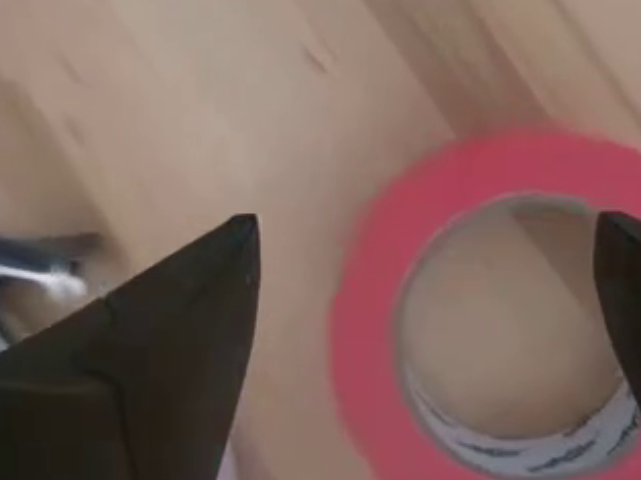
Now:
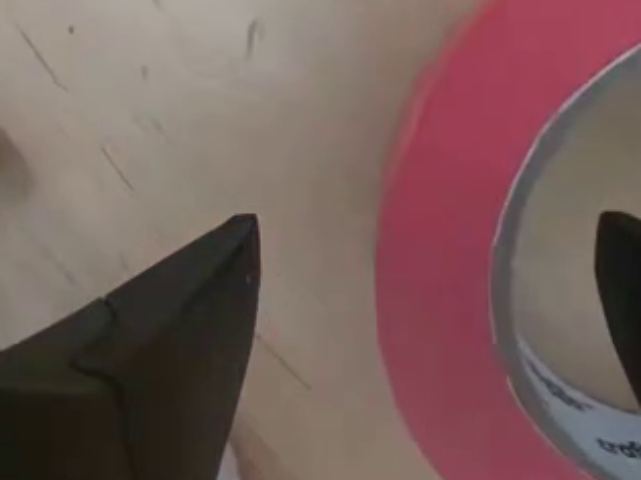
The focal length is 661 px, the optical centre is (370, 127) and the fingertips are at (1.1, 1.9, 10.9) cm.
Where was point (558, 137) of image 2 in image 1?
[435, 249]
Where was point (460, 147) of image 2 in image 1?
[382, 250]
